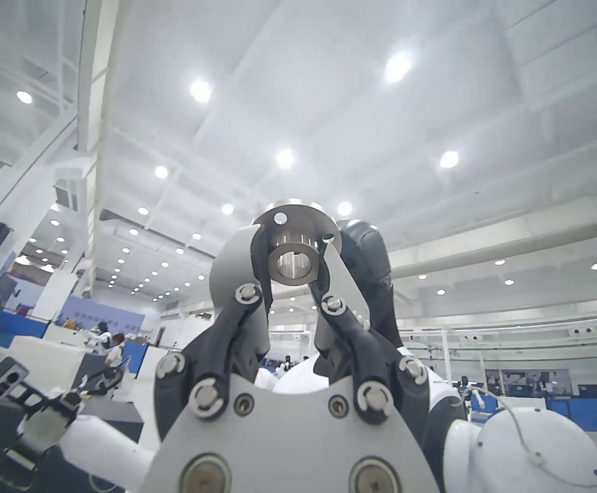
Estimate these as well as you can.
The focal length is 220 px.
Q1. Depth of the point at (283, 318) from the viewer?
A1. 6427 millimeters.

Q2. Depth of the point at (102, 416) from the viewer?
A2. 837 millimeters.

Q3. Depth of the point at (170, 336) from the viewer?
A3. 6103 millimeters.

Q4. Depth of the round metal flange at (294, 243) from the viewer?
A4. 125 millimeters.

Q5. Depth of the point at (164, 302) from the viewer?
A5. 6505 millimeters.

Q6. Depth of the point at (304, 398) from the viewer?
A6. 62 millimeters.

